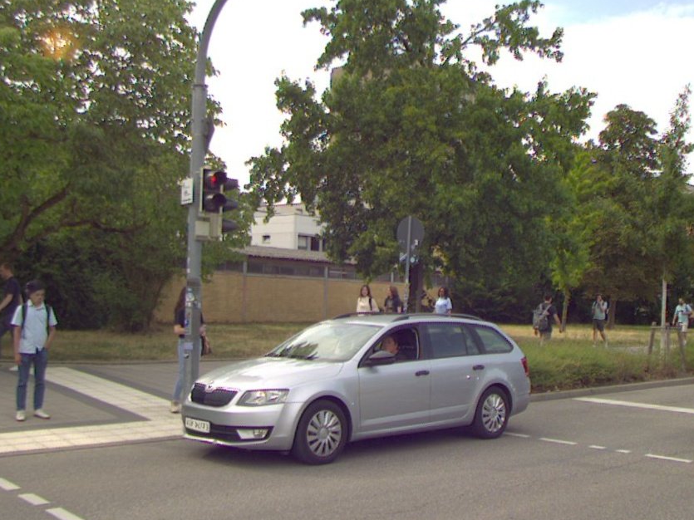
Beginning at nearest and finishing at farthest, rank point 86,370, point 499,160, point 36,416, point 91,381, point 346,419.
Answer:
point 346,419 → point 36,416 → point 91,381 → point 86,370 → point 499,160

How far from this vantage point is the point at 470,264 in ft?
87.2

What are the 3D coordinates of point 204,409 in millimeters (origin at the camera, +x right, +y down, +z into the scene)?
(-1414, 1419, 8082)

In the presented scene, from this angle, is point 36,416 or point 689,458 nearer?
point 689,458

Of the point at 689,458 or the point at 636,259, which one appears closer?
the point at 689,458

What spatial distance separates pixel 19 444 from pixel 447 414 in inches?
184

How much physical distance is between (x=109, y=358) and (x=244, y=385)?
29.5 feet

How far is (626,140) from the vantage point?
42691 millimetres

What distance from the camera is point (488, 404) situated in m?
9.75

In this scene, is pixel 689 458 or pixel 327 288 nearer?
pixel 689 458

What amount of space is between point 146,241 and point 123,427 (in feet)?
41.6

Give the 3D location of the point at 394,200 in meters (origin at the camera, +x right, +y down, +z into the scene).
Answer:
(1.66, -2.00, 29.19)

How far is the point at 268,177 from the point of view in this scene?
31.0 m

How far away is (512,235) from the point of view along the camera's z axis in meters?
25.2

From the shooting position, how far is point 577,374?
15.3 metres

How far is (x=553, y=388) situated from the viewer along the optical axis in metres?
14.7

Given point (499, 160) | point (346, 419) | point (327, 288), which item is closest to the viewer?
point (346, 419)

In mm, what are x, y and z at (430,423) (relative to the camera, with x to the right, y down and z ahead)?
(920, 1740, 9022)

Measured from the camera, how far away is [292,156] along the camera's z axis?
26794mm

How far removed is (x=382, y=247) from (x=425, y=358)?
15375mm

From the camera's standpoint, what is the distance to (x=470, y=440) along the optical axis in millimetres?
9404

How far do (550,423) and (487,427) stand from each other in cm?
153

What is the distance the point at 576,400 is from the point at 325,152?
1627 cm
